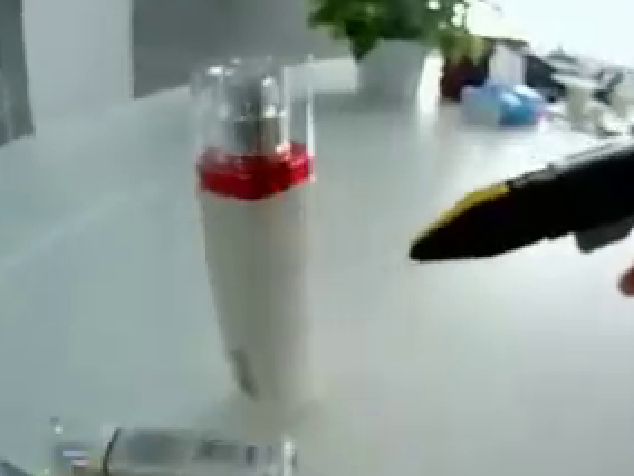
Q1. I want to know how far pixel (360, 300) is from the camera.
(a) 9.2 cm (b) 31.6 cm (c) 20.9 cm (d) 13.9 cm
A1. b

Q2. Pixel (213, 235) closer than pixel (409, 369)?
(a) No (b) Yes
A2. b

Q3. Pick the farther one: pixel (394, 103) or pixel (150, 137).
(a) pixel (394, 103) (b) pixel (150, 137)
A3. a

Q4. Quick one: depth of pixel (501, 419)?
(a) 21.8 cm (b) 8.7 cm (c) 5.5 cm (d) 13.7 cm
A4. a

